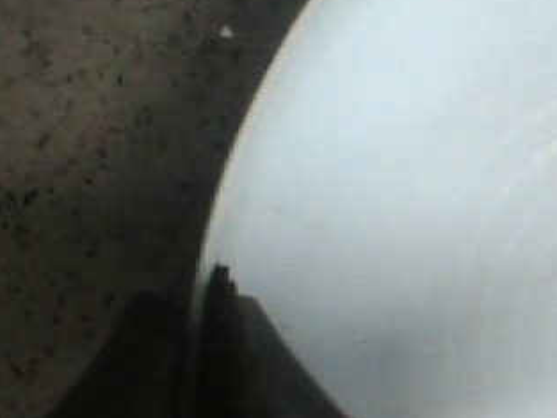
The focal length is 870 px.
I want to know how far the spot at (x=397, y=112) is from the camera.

Approx. 15.1 centimetres.

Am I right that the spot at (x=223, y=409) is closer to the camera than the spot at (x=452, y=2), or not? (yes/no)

Yes.

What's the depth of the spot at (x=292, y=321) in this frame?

Approx. 14.6 centimetres.

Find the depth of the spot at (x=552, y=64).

Approx. 16.3 centimetres.

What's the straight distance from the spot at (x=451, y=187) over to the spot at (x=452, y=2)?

Approx. 3.2 centimetres.

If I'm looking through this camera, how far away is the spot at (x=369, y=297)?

Approx. 15.2 centimetres.

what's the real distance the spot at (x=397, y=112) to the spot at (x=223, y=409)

Approx. 7.0 centimetres.

